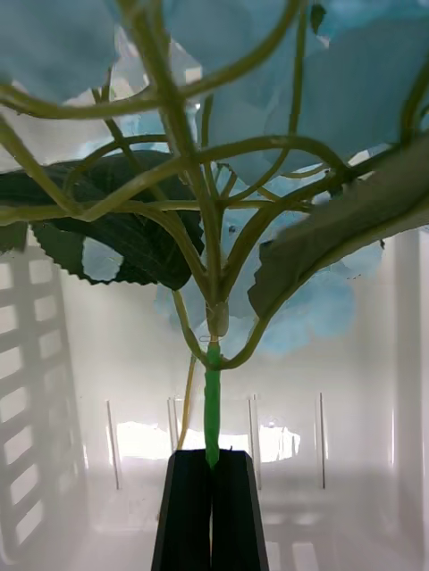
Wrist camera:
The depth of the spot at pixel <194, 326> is twenty-five centimetres.
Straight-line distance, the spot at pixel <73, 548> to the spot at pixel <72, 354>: fourteen centimetres.
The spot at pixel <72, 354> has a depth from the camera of twenty-six centimetres.
